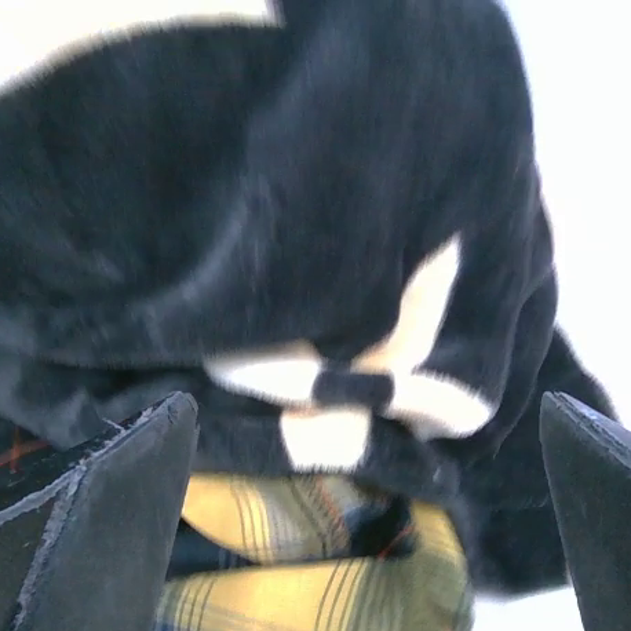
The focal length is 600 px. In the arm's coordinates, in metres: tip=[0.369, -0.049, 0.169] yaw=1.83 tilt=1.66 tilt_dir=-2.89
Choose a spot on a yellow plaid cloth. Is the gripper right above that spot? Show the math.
Yellow plaid cloth: pixel (320, 575)
Where the gripper would land: (398, 557)
Gap right in the picture ≈ -0.025 m
Gap up in the picture ≈ -0.009 m
Picture right, in the arm's axes = (cos(yaw), sin(yaw)) = (cos(1.83), sin(1.83)) = (-0.256, 0.967)
Picture up, in the arm's axes = (-sin(yaw), cos(yaw)) = (-0.967, -0.256)
Move = gap right × picture right + gap up × picture up = -0.025 × (-0.256, 0.967) + (-0.009) × (-0.967, -0.256) = (0.015, -0.022) m
Target = tip + move = (0.369, -0.049) + (0.015, -0.022) = (0.384, -0.071) m
Distance to move = √(0.015² + (-0.022)²) = 0.027 m
Lined up (within 0.02 m)? 0.027 ≥ 0.02, so no
